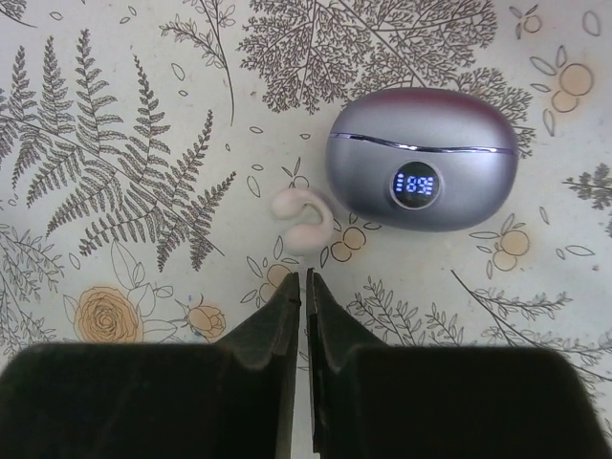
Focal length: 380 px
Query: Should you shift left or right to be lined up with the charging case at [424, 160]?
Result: right
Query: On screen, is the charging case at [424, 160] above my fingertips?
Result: yes
